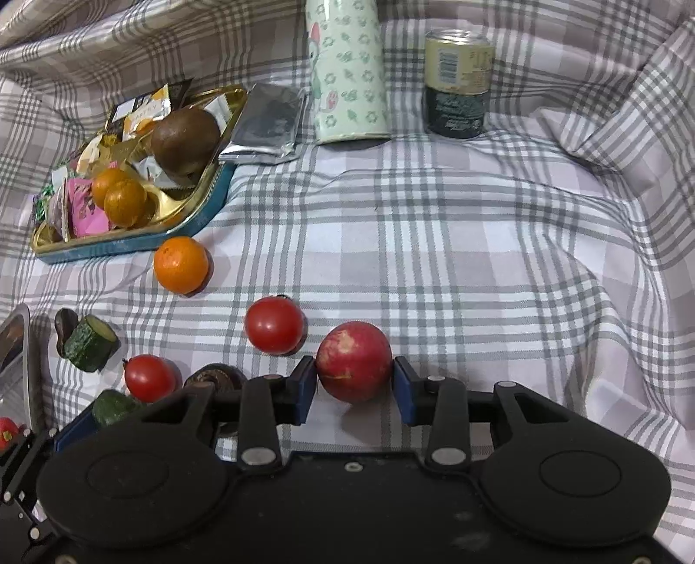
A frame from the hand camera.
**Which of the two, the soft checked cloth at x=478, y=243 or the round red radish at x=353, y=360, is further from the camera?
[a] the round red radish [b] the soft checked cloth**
[b] the soft checked cloth

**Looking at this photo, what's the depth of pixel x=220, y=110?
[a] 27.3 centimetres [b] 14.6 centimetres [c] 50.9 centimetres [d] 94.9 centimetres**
[a] 27.3 centimetres

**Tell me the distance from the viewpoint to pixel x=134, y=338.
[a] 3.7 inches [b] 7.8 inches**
[b] 7.8 inches

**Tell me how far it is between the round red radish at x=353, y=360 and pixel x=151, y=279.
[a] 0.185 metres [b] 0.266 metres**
[a] 0.185 metres

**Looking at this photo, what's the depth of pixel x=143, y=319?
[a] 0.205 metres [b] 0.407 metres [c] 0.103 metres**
[a] 0.205 metres

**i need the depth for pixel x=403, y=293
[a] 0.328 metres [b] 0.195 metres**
[b] 0.195 metres

